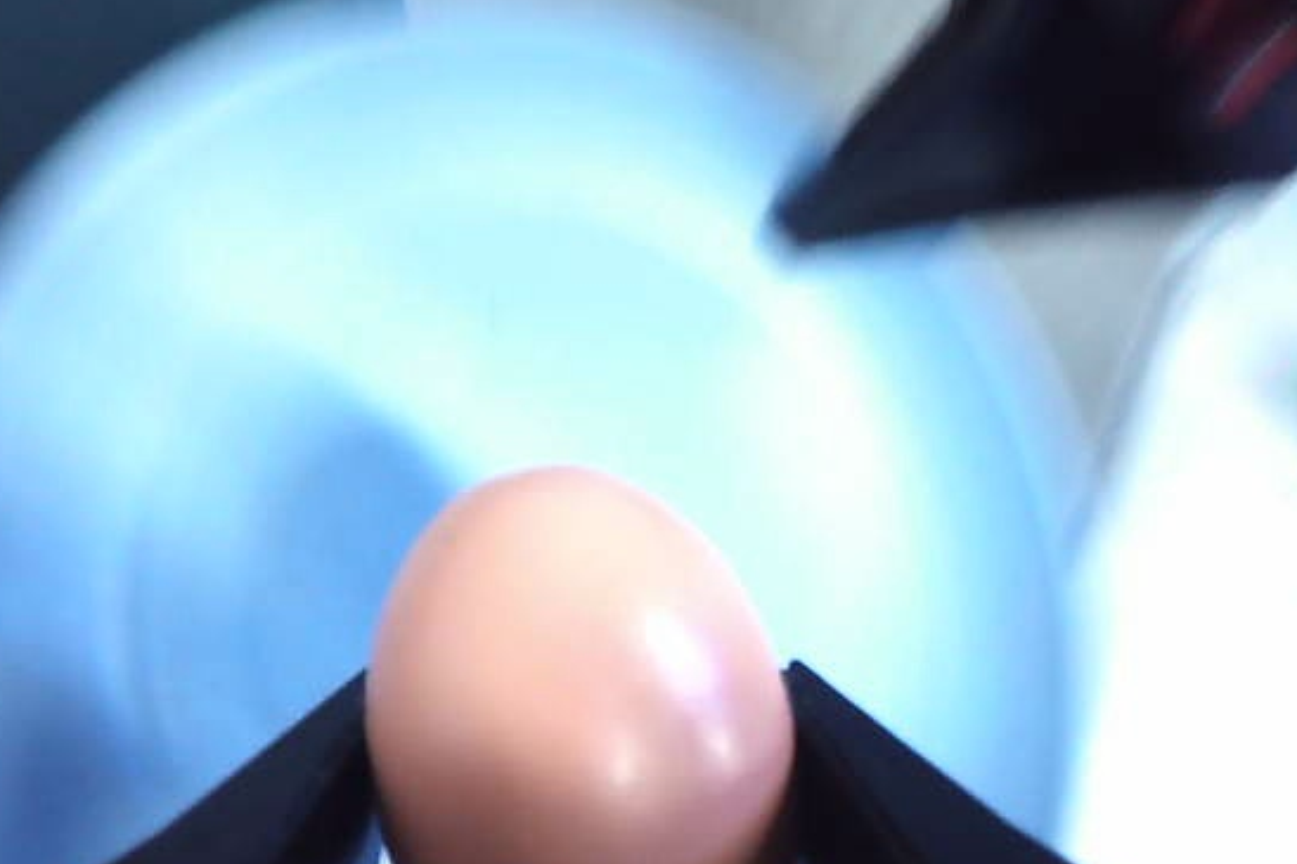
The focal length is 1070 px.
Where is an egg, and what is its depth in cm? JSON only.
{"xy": [585, 730], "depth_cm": 9.1}
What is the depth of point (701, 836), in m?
0.091
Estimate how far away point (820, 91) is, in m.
0.319
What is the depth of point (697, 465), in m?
0.239
